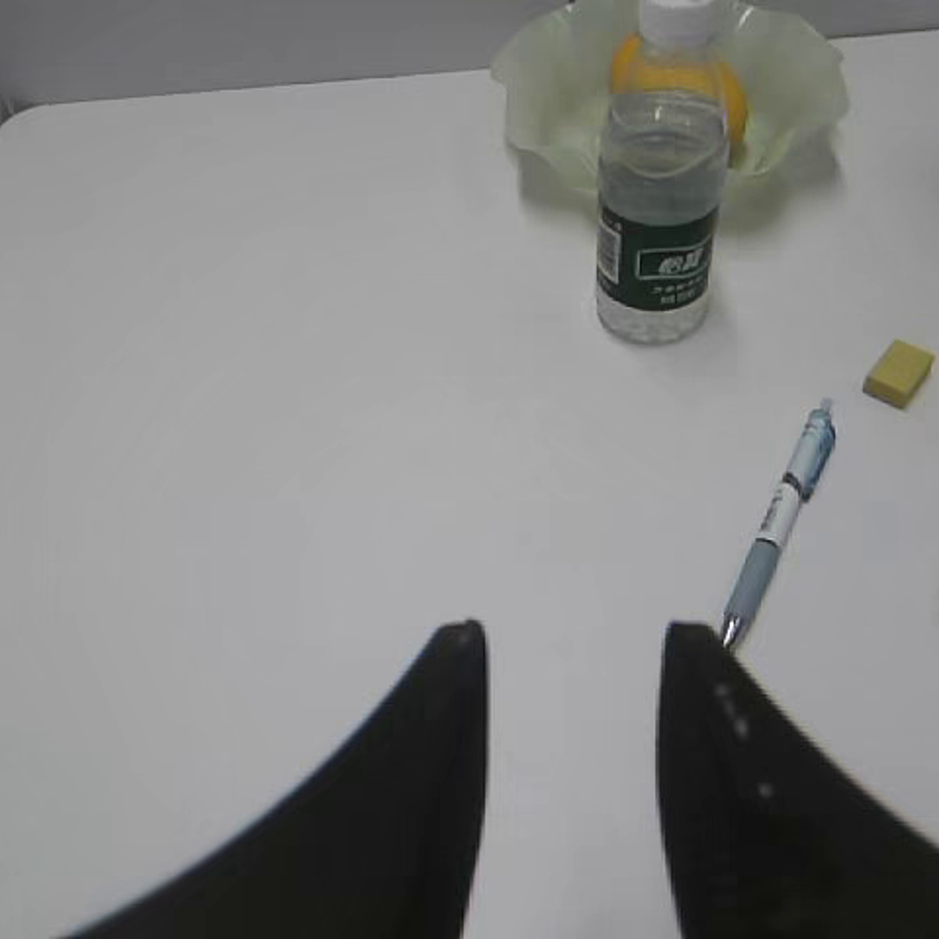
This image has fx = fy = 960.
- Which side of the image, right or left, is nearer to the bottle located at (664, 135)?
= right
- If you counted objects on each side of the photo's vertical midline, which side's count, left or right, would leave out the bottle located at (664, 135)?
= left
